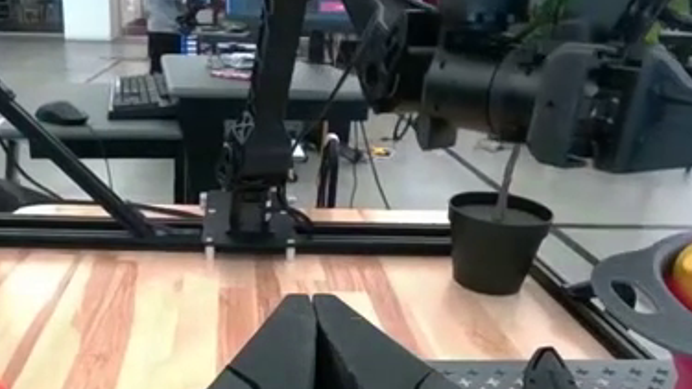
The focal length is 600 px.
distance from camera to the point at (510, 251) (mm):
727
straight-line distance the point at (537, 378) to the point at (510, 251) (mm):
404
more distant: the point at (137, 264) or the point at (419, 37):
point at (137, 264)
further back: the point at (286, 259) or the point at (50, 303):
point at (286, 259)
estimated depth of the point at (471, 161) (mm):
4536
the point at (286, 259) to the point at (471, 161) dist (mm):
3877
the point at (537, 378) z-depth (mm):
333
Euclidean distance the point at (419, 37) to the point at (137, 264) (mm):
479
